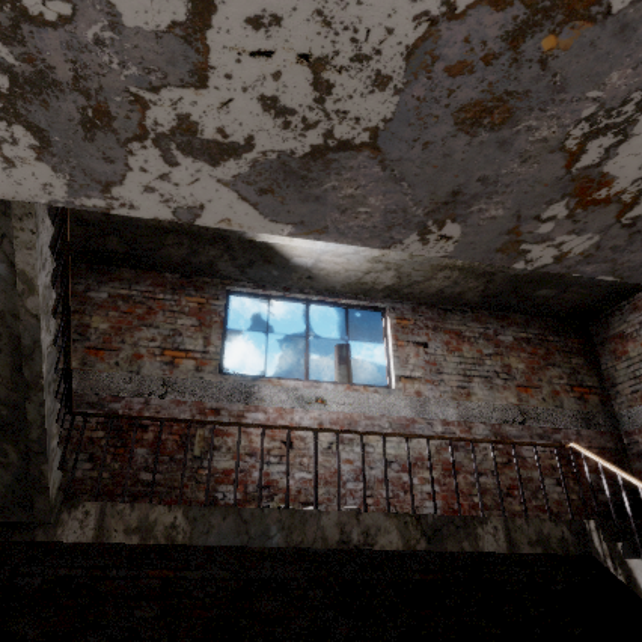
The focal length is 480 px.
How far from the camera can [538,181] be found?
8.61ft

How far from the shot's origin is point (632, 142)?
7.82 feet

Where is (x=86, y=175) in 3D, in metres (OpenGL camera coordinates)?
(-1.28, 0.79, -2.50)

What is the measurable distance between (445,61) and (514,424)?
21.7ft

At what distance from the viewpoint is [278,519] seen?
182 inches

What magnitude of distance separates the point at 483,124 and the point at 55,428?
12.0 feet

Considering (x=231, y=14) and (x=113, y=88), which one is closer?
(x=231, y=14)

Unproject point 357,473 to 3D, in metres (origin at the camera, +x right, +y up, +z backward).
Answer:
(0.47, -2.02, -6.62)

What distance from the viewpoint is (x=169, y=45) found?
1.84 m

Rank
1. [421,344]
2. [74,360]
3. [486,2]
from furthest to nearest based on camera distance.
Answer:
[421,344], [74,360], [486,2]

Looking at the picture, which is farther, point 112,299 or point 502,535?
point 112,299

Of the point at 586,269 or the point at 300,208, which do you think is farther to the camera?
the point at 586,269

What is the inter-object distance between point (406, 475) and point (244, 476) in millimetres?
2193

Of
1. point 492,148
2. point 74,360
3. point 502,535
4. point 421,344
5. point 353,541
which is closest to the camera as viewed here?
point 492,148

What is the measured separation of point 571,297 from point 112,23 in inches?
309

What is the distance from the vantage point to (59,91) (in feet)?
6.61

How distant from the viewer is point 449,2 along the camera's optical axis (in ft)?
5.67

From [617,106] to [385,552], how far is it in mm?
5662

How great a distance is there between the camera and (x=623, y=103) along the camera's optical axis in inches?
85.4

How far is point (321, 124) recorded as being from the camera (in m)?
2.23

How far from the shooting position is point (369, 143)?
2349 millimetres

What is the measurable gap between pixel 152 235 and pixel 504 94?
512cm

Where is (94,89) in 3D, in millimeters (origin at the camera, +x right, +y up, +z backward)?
(-1005, 1024, -2015)
